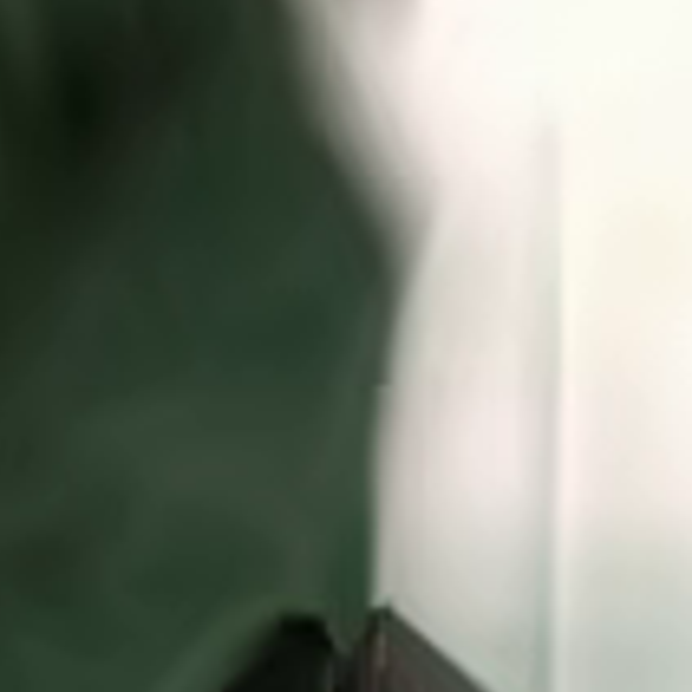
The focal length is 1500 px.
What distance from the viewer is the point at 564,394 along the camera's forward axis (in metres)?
0.319

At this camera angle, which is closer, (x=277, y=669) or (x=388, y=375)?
(x=277, y=669)

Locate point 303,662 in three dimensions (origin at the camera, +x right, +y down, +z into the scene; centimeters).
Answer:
(-0.5, 3.7, 17.4)

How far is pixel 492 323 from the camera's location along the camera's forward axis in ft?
1.066

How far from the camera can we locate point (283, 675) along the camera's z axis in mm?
169

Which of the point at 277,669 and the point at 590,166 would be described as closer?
the point at 277,669

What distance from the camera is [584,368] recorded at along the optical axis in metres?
0.317

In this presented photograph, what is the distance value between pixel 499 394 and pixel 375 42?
8.2 cm

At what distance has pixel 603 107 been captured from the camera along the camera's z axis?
1.006ft

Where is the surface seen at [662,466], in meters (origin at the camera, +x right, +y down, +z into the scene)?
(0.066, 0.025, 0.311)

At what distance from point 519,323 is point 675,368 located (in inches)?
1.38

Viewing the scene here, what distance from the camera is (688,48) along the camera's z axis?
0.970 ft

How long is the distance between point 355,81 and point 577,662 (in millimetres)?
135

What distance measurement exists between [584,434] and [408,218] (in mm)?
60

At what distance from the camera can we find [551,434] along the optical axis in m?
0.321

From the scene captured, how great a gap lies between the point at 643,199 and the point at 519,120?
32 millimetres

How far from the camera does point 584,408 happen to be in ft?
1.042

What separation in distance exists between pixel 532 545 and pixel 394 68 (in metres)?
0.108

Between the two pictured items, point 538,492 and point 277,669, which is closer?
point 277,669

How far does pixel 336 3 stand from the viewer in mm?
327

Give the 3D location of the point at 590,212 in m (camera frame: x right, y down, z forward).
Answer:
(0.051, -0.028, 0.312)
